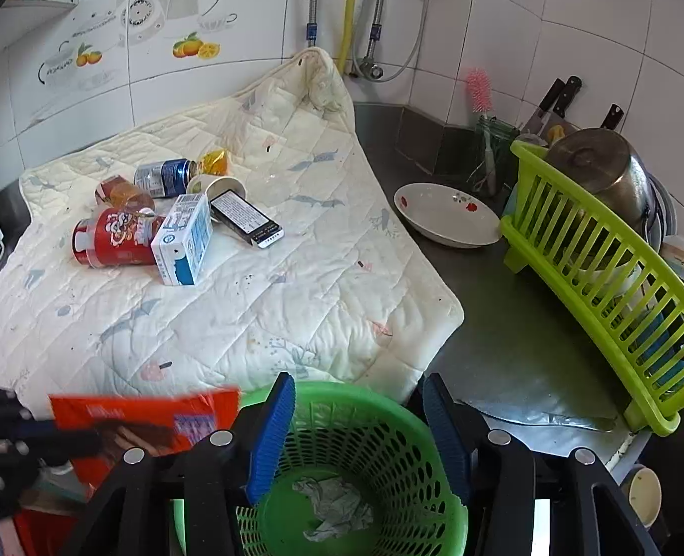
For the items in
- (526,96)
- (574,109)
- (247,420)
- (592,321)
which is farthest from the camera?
(526,96)

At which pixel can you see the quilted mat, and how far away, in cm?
[307, 281], 34.8 cm

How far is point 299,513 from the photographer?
35.7 cm

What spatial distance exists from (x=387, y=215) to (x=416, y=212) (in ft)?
0.238

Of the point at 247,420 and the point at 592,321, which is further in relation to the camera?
the point at 592,321

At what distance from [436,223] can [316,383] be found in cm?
32.4

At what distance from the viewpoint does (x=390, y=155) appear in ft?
2.337

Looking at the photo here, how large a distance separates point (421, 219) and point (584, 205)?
26.4cm

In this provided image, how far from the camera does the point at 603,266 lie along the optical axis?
10.54 inches

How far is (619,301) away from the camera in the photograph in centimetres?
24.8

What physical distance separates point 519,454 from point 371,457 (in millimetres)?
338

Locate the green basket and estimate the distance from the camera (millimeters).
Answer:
[397, 427], 283 millimeters

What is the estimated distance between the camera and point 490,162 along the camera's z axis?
0.567 m

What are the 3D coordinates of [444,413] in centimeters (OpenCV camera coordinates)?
(3.3, 4.4, 8.9)

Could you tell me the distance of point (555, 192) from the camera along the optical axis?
301mm

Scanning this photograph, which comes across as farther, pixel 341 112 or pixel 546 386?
pixel 341 112

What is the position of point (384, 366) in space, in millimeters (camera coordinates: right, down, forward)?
(42, 89, 299)

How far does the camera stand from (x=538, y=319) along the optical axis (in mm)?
349

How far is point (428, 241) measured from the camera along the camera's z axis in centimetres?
44.5
